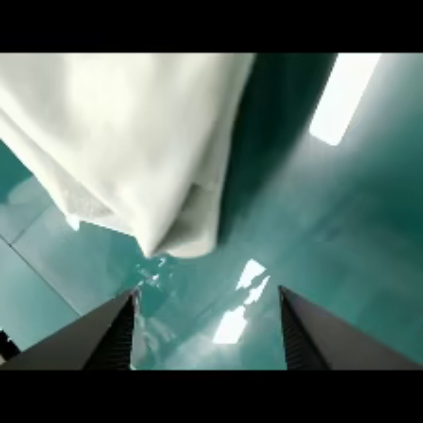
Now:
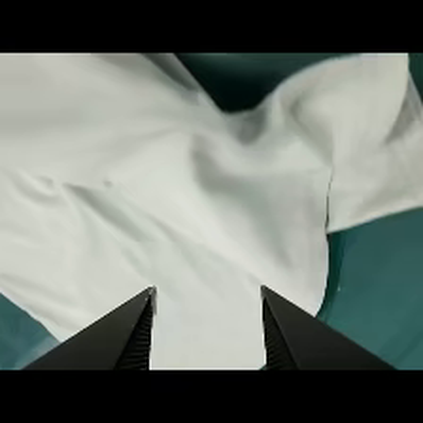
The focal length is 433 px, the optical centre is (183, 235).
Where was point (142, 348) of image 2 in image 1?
on the gripper
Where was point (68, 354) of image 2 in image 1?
on the gripper
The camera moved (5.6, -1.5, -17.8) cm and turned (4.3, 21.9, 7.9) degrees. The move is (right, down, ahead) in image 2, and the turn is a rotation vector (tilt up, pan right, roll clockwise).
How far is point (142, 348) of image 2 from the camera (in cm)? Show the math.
Match in image 1: it moves with the camera, so can't triangulate
Estimated depth ≈ 14.5 cm
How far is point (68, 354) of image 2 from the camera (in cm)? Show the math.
Match in image 1: it moves with the camera, so can't triangulate
Estimated depth ≈ 11.0 cm
